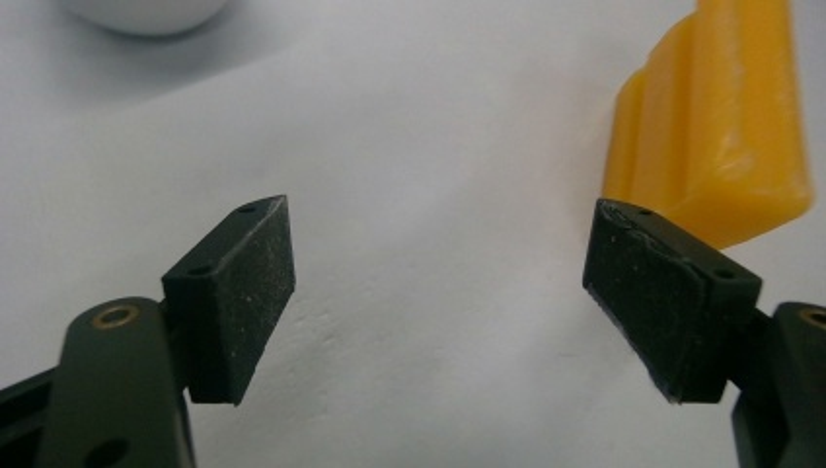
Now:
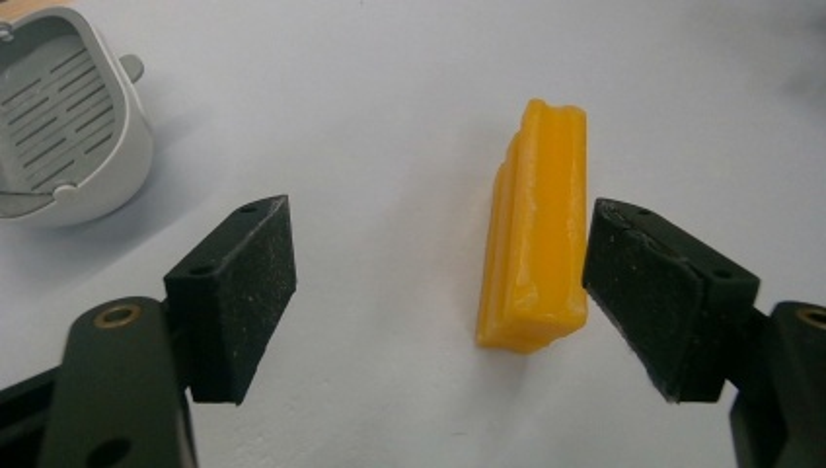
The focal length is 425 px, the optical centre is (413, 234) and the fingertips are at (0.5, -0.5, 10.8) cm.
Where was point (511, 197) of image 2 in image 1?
[682, 76]
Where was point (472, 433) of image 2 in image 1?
[582, 356]
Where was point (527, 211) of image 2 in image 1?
[728, 75]
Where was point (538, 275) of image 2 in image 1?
[750, 140]
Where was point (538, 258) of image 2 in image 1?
[748, 123]
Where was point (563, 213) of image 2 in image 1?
[772, 77]
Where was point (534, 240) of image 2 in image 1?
[741, 104]
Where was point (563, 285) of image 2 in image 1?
[780, 159]
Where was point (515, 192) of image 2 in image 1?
[691, 67]
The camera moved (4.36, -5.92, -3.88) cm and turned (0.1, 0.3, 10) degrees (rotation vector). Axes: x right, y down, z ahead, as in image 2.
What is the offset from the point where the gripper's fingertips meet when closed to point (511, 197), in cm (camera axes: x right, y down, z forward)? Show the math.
Same point in image 1: (682, 76)
Lens distortion: small
With the camera's turn undone = (682, 76) rotated by (-0.1, -0.3, -10) degrees = (647, 33)
Disparity in y = 33 − 197 = -164 px
Pixels from centre = 33 − 234 = -201 px
Depth = (focal length × move down − pixels from centre × move ahead) ÷ disparity = (425 × (-5.92) − (-201) × (-3.88)) ÷ (-164) = (-2516 − 779.88) ÷ (-164) = -3295.88 ÷ (-164) = 20.1 cm
Right of the camera = (x − centre x) × depth ÷ focal length = (511 − 413) × 20.1 ÷ 425 = 4.6 cm
Down from the camera = (y − centre y) × depth ÷ focal length = (197 − 234) × 20.1 ÷ 425 = -1.7 cm
Offset = (right, down, depth) − fingertips = (4.6, -1.7, 20.1) − (0.5, -0.5, 10.8) = (4.1, -1.2, 9.3) cm
Would closing now pinch that exact spot? no
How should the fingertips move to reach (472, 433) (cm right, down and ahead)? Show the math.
Same point in image 1: (582, 356)
Lens distortion: small
With the camera's turn undone = (582, 356) rotated by (-0.1, -0.3, -10) degrees = (598, 326)
Disparity in x = 598 − 472 = 126 px
Pixels from centre = 598 − 413 = 185 px
Depth = (focal length × move right − pixels from centre × move ahead) ÷ disparity = (425 × 4.36 − 185 × (-3.88)) ÷ 126 = (1853 − (-717.8)) ÷ 126 = 2570.8 ÷ 126 = 20.4 cm
Right of the camera = (x − centre x) × depth ÷ focal length = (472 − 413) × 20.4 ÷ 425 = 2.8 cm
Down from the camera = (y − centre y) × depth ÷ focal length = (433 − 234) × 20.4 ÷ 425 = 9.6 cm
Offset = (right, down, depth) − fingertips = (2.8, 9.6, 20.4) − (0.5, -0.5, 10.8) = (2.3, 10.1, 9.6) cm
Would closing now pinch that exact spot? no
